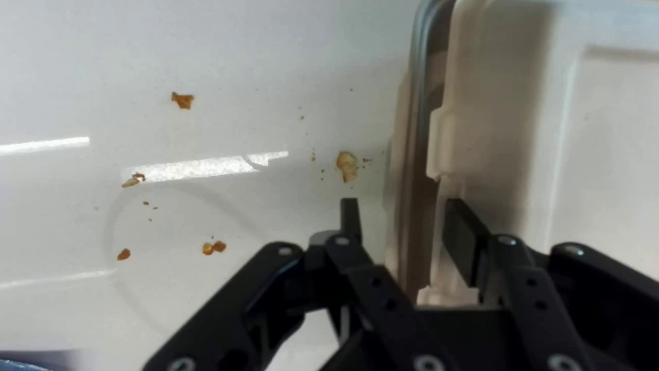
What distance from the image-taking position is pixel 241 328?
0.286 ft

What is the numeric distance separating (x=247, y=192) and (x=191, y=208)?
37mm

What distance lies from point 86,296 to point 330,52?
219 mm

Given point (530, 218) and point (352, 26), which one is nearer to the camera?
point (530, 218)

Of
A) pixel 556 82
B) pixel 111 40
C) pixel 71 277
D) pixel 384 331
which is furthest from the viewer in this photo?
pixel 71 277

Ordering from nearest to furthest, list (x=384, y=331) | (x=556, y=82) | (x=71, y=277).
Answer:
(x=384, y=331) < (x=556, y=82) < (x=71, y=277)

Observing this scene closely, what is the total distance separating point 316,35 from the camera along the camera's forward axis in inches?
8.92

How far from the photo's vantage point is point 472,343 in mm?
85

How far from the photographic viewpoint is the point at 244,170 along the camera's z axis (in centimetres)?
23.8

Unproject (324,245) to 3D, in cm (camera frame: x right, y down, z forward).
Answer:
(-0.3, 2.0, 12.6)

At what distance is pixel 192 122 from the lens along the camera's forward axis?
23.0 cm

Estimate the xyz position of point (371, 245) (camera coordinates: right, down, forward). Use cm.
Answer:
(2.6, 3.9, 25.4)

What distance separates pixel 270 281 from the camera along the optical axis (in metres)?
0.104

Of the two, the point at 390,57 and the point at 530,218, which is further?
the point at 390,57

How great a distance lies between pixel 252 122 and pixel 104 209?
0.350 ft

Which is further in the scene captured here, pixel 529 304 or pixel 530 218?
pixel 530 218

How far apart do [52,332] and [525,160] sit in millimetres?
295

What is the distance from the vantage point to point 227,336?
0.278 ft

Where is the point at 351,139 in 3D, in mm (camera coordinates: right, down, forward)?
(12, -30, 240)

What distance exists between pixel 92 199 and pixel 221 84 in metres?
0.107

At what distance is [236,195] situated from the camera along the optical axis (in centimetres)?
24.0

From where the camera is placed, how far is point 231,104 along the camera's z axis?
0.230m
